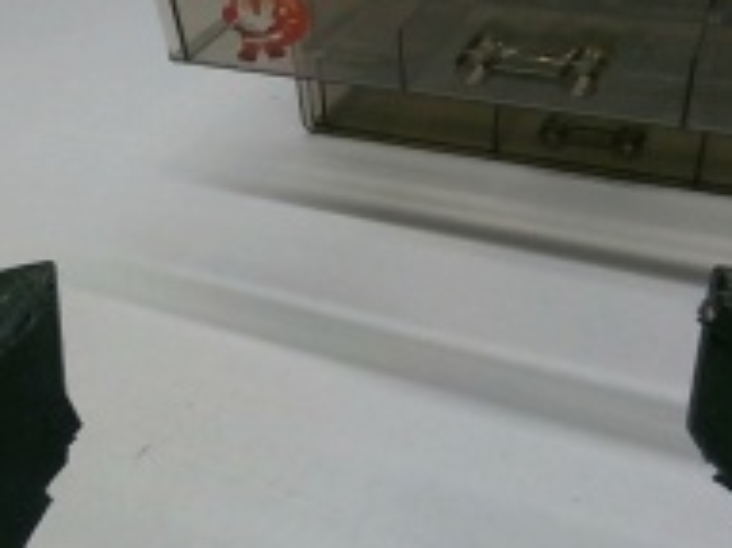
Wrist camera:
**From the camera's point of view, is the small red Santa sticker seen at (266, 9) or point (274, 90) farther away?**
point (274, 90)

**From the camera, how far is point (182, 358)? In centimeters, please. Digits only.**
25

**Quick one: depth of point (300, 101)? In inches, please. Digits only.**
14

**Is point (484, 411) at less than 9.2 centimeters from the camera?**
nope

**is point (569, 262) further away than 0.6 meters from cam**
nope

